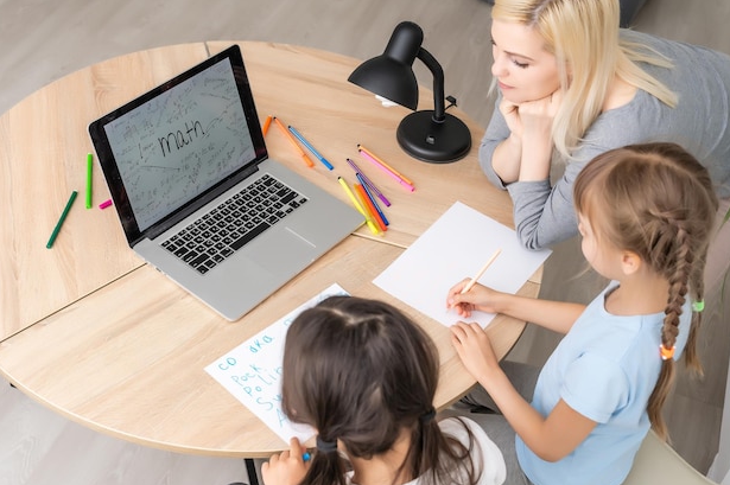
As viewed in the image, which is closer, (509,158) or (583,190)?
(583,190)

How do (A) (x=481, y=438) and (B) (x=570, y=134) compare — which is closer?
(A) (x=481, y=438)

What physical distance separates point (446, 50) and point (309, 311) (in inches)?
93.5

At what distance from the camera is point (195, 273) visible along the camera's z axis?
1335 mm

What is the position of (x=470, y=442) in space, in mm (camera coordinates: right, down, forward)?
(153, 291, 1139)

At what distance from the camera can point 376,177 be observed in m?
1.57

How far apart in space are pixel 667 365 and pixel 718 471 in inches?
33.9

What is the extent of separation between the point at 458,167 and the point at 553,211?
274mm

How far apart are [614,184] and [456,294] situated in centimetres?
34

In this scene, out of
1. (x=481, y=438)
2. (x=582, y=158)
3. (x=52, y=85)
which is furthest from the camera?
(x=52, y=85)

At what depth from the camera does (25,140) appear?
5.07 feet

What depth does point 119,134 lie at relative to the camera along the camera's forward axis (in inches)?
49.7

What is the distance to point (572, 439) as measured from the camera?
120 cm

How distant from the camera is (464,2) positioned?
3385mm

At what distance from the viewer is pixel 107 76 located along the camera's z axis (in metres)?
1.70

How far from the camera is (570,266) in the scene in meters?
2.44

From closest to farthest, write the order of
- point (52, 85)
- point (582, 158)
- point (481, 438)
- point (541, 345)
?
point (481, 438) → point (582, 158) → point (52, 85) → point (541, 345)

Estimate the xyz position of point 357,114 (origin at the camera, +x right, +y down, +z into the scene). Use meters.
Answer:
(-0.02, -0.28, 1.70)

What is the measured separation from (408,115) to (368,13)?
5.67 feet

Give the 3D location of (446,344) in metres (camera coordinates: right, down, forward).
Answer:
(0.13, 0.17, 1.29)

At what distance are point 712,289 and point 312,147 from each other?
1.32m

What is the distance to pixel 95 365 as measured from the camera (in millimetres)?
1204

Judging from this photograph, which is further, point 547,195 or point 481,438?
point 547,195
